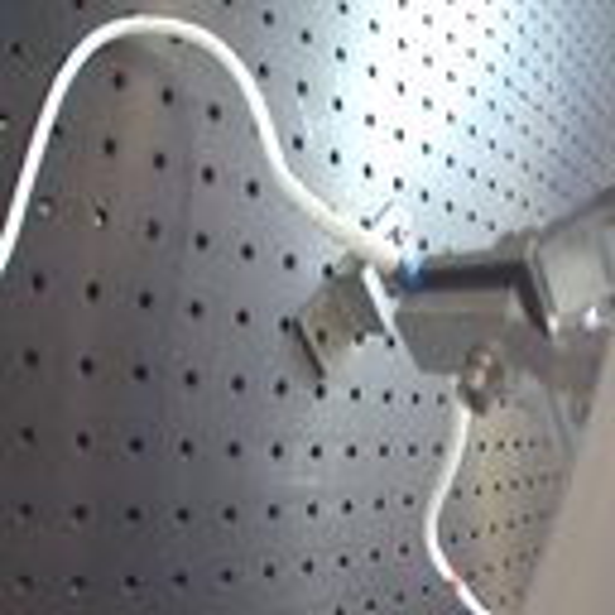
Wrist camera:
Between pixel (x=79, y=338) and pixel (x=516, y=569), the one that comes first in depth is pixel (x=79, y=338).
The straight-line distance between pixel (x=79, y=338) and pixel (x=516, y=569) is 36.3 centimeters.
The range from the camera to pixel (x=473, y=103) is 35.4 centimeters.
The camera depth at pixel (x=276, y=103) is 25.7 centimeters.
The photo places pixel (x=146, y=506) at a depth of 21.5 centimeters.
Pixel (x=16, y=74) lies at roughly 18.3 centimeters from the camera.
